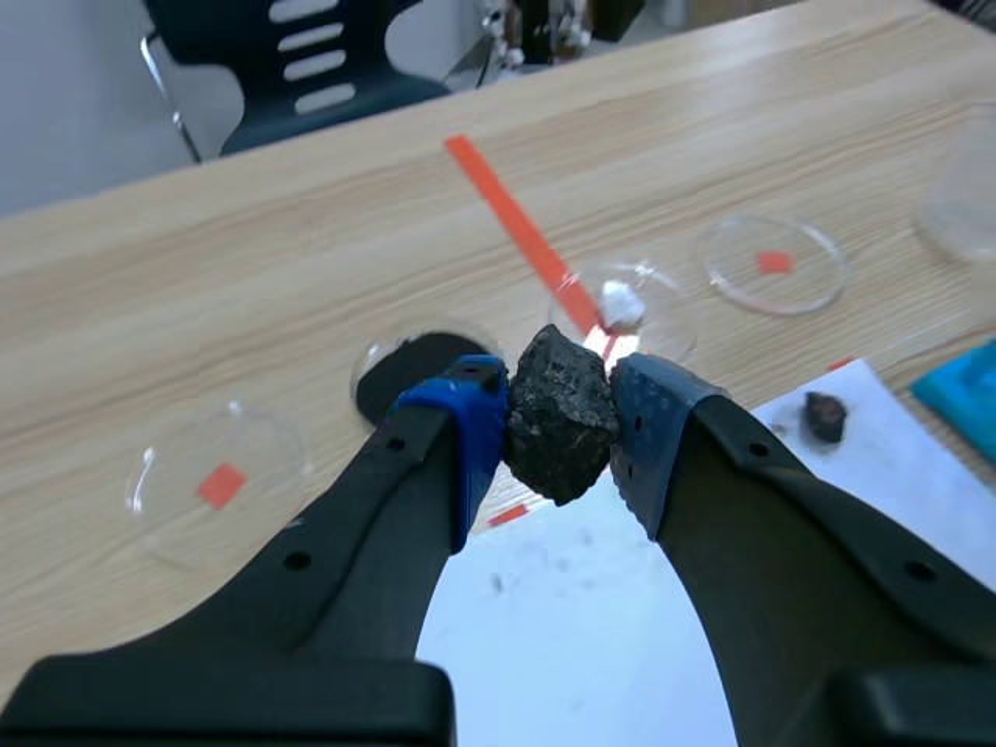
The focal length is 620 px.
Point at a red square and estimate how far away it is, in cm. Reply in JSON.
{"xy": [220, 487], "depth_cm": 31.9}
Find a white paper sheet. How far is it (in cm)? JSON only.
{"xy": [623, 655], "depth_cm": 26.7}
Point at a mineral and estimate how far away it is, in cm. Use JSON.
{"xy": [559, 452], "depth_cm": 12.5}
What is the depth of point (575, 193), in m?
0.458
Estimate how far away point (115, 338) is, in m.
0.382
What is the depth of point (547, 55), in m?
1.937
